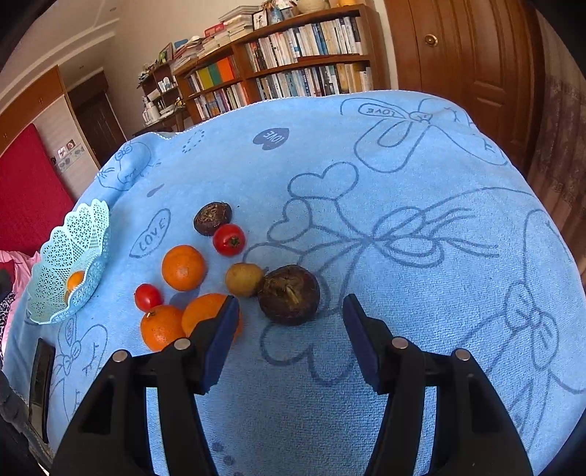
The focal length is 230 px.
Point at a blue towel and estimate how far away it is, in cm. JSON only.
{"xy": [383, 192], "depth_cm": 20.1}
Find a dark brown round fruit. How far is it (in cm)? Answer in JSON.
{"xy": [289, 291], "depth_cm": 13.2}
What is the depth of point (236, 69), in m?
1.201
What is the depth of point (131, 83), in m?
2.268
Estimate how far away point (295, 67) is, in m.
0.985
